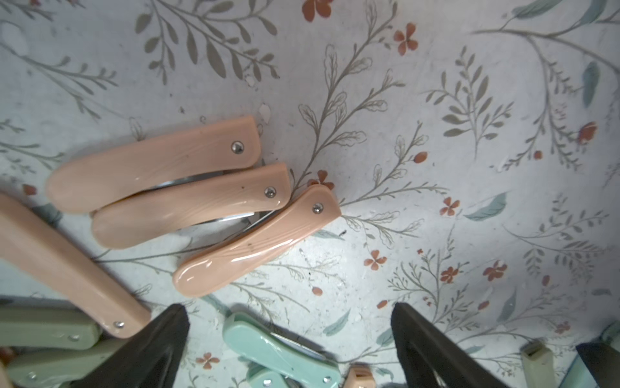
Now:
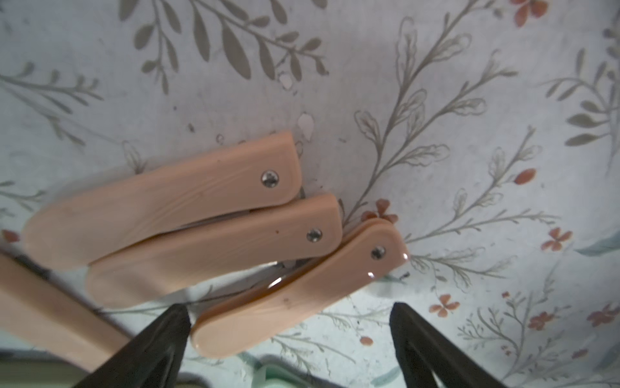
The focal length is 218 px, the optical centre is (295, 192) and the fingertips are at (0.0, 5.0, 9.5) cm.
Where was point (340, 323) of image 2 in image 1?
[295, 274]
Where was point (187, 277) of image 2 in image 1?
[175, 222]
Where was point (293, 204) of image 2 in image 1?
[254, 168]
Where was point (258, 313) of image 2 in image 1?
[227, 255]
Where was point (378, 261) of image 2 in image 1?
[318, 214]
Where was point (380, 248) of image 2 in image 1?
[319, 204]
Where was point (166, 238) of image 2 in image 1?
[159, 190]
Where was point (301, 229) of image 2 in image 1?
[260, 186]
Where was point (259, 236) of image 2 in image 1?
[229, 191]
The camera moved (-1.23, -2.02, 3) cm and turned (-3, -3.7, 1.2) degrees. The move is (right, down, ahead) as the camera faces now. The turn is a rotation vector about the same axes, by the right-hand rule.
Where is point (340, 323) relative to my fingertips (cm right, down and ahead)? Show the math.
Same point in image 1: (295, 274)
Lens distortion: small
With the camera's turn undone = (295, 274) rotated by (3, 3.7, -1.2) degrees = (311, 261)
Disparity in y = 261 − 323 = -62 px
Pixels from centre = 261 − 192 = 69 px
Depth = (focal length × move down − pixels from centre × move ahead) ÷ disparity = (218 × (-2.02) − 69 × 3) ÷ (-62) = (-440.36 − 207) ÷ (-62) = -647.36 ÷ (-62) = 10.4 cm
Right of the camera ≈ 2.2 cm
Down from the camera ≈ 5.9 cm
From the fingertips = (right, down, depth) − fingertips = (2.2, 5.9, 10.4) − (0.0, 5.0, 9.5) = (2.2, 0.9, 0.9) cm
Between the fingers? maybe
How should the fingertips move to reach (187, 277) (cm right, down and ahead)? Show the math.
Same point in image 1: (175, 222)
Lens distortion: small
With the camera's turn undone = (175, 222) rotated by (3, 3.7, -1.2) degrees = (194, 212)
Disparity in y = 212 − 277 = -65 px
Pixels from centre = 212 − 192 = 20 px
Depth = (focal length × move down − pixels from centre × move ahead) ÷ disparity = (218 × (-2.02) − 20 × 3) ÷ (-65) = (-440.36 − 60) ÷ (-65) = -500.36 ÷ (-65) = 7.7 cm
Right of the camera ≈ -3.8 cm
Down from the camera ≈ 2.8 cm
From the fingertips = (right, down, depth) − fingertips = (-3.8, 2.8, 7.7) − (0.0, 5.0, 9.5) = (-3.8, -2.2, -1.8) cm
Between the fingers? no
